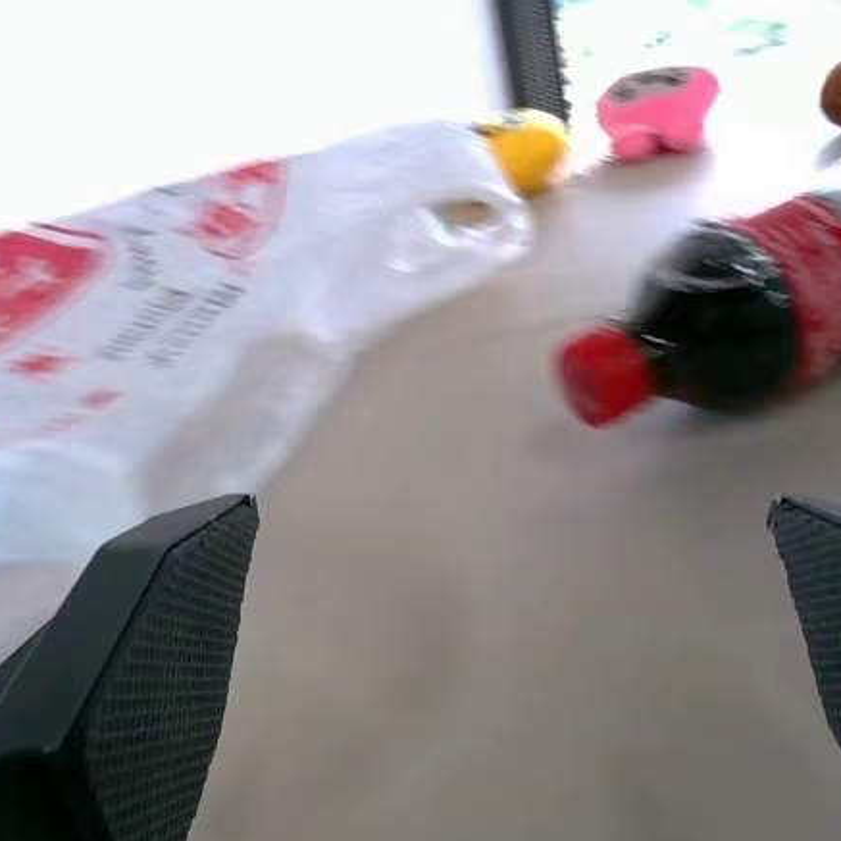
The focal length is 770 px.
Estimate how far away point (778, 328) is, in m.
0.23
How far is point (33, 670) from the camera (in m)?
0.06
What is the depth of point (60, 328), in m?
0.32
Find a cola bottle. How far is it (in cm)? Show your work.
Location: (755, 306)
Edges: (750, 217), (821, 377)
Span in the image = sqrt((821 - 750)**2 + (377 - 217)**2) = 175 px
True span ~ 5.6 cm
Distance = focal length * true span / span in the image = 770 * 5.6 / 175 = 24.6 cm
